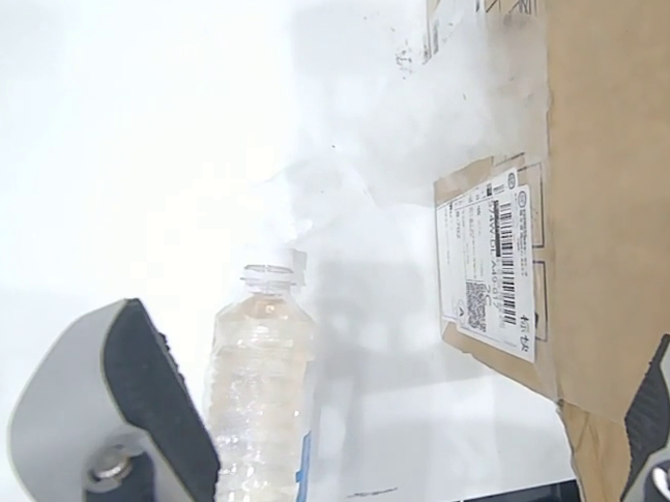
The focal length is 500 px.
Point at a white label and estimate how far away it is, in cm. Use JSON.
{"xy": [486, 264], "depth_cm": 25.1}
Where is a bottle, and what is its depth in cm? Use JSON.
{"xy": [260, 381], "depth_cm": 33.4}
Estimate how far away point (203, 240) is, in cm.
36.0
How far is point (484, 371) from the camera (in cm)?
41.1
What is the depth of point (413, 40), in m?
0.38
